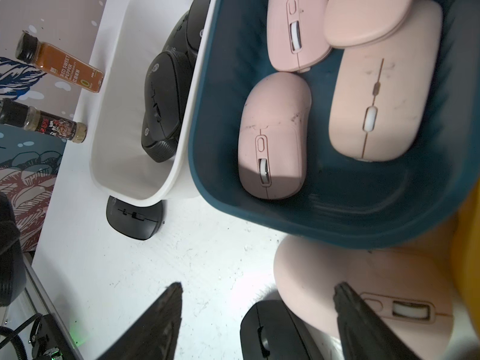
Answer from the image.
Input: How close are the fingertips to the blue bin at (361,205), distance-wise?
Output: 0.096 m
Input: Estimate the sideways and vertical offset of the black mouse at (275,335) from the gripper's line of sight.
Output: right by 0.012 m and down by 0.076 m
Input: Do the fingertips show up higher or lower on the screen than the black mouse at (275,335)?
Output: higher
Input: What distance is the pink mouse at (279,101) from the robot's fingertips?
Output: 0.124 m
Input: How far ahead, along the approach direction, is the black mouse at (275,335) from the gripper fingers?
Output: 0.022 m
